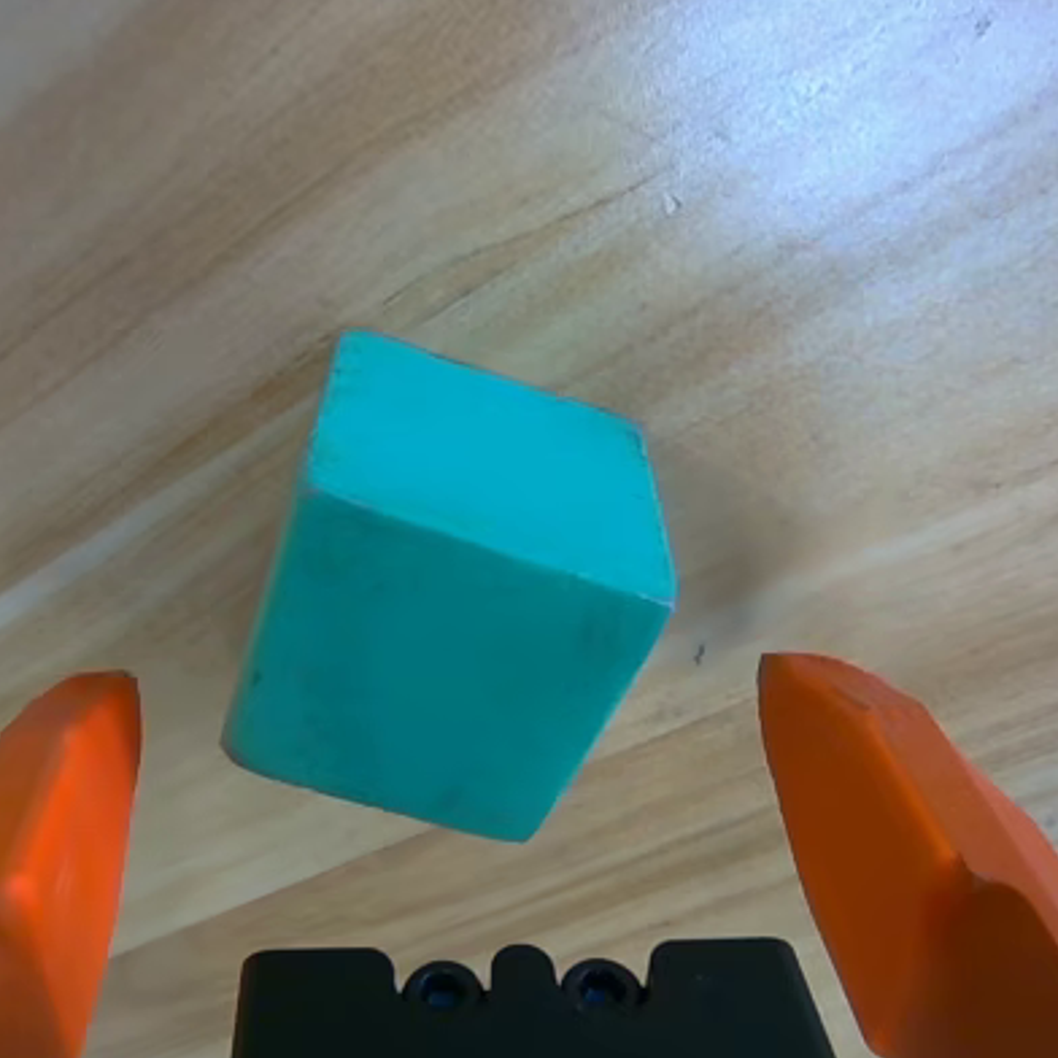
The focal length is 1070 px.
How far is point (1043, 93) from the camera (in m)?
0.111
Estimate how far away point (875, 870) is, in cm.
10.7
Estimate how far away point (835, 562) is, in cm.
14.9
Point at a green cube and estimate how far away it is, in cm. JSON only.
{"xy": [452, 624], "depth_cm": 11.0}
